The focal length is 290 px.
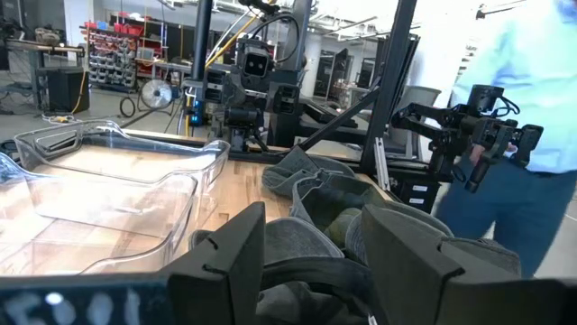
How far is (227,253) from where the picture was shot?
0.218 feet

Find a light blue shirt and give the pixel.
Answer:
(532, 81)

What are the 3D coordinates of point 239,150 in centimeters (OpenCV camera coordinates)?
(-13.3, -3.9, 75.3)

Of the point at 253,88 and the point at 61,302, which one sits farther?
the point at 253,88

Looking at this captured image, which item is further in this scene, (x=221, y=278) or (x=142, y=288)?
(x=221, y=278)

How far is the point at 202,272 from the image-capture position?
0.189ft

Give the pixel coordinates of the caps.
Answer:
[340, 224]

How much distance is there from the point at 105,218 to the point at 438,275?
45.1 centimetres

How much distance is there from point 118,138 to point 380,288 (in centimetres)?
68.8

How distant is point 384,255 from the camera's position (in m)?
0.088

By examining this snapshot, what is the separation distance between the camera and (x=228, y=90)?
57.1 centimetres

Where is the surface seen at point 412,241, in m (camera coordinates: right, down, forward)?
(0.032, 0.020, 0.076)

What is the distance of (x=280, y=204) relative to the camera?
57.8 centimetres

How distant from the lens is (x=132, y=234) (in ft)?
1.318

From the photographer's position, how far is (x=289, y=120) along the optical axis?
104.5cm

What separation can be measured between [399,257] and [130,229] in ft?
1.377

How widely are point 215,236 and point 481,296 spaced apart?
0.191ft

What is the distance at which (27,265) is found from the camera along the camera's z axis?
31.8 cm

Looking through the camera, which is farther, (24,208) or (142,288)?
(24,208)
